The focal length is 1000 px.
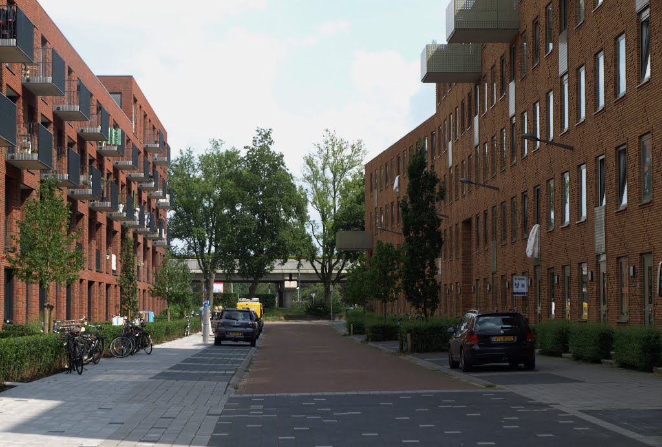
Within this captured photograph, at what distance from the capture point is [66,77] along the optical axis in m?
44.1

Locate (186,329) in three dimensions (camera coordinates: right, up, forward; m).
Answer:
(-7.68, -5.65, 53.38)

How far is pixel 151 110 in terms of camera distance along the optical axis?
71.9m

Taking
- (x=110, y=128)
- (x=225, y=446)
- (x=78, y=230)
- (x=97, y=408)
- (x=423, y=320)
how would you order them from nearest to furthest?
(x=225, y=446) → (x=97, y=408) → (x=78, y=230) → (x=423, y=320) → (x=110, y=128)

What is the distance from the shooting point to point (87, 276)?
157 feet

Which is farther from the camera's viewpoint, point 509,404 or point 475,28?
point 475,28

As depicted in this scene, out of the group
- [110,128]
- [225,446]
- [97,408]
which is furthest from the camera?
[110,128]

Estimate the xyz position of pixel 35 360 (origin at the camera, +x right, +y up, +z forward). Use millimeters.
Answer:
(-6225, -2898, 21188)

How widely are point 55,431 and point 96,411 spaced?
101 inches

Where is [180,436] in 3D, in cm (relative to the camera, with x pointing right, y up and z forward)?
(-175, -249, 1172)

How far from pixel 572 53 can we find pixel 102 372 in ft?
61.7

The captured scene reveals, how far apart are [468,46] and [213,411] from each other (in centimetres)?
3627

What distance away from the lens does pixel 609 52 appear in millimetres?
29109

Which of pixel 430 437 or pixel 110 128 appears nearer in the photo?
pixel 430 437

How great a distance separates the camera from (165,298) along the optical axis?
60.6 meters

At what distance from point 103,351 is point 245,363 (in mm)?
4310

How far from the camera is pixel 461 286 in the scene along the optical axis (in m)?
53.9

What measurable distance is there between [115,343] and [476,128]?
991 inches

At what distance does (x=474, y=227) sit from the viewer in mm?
51094

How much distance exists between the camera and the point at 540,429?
1201 centimetres

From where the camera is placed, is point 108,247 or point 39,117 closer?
point 39,117

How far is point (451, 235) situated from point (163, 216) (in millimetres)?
29775

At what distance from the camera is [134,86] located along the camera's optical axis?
2475 inches
